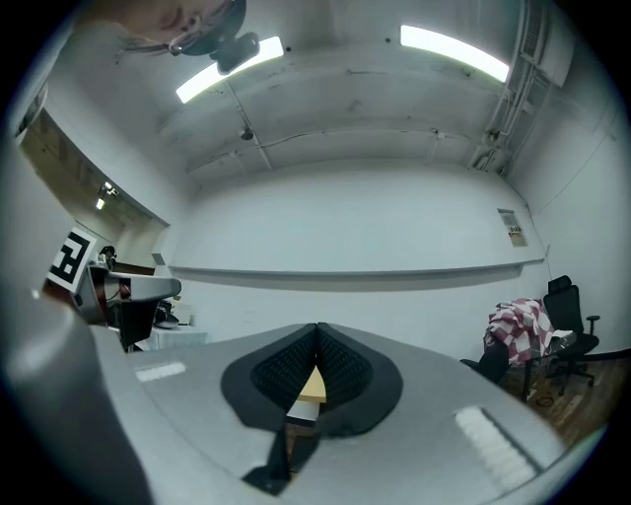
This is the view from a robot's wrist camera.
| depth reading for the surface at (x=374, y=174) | 1.66 m. |
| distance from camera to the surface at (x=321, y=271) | 1.29 m. |
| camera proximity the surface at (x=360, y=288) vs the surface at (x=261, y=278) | The surface at (x=360, y=288). |
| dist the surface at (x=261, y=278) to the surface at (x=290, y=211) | 0.80 m. |
